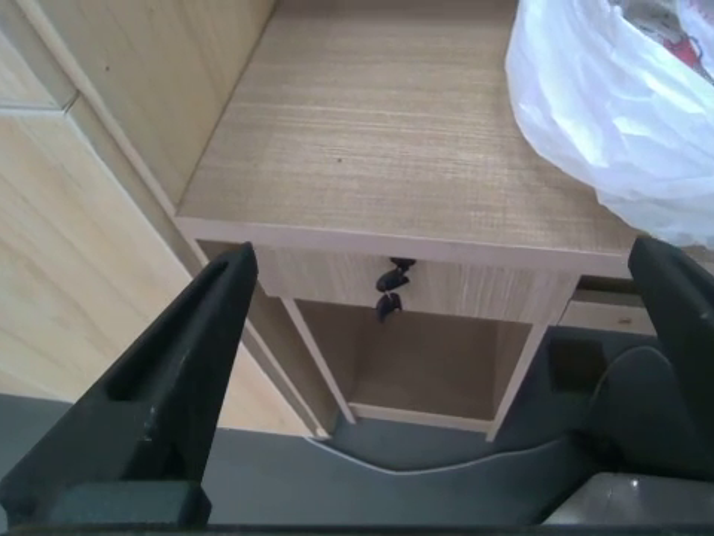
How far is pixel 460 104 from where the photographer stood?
16.09 inches

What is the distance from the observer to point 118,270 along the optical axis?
432 mm

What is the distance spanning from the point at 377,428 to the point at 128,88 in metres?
0.77

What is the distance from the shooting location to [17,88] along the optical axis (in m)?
0.27

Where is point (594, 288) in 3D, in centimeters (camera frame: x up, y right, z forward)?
(-1.7, 20.4, 40.4)

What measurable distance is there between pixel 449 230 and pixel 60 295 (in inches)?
15.39

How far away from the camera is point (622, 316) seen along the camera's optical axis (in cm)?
41.6

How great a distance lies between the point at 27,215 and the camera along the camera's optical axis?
14.94 inches

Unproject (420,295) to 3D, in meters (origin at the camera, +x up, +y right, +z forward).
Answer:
(-0.025, 0.057, 0.432)

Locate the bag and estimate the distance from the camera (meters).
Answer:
[693,121], 0.253 meters

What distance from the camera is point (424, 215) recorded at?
0.35 meters

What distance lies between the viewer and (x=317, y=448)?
926mm

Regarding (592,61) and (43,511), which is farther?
(592,61)

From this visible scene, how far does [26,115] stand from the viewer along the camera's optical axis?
0.29 m

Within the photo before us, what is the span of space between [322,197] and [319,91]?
0.403 feet

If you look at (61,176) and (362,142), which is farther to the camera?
(362,142)

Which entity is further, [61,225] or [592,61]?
[61,225]

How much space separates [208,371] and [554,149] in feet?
0.96
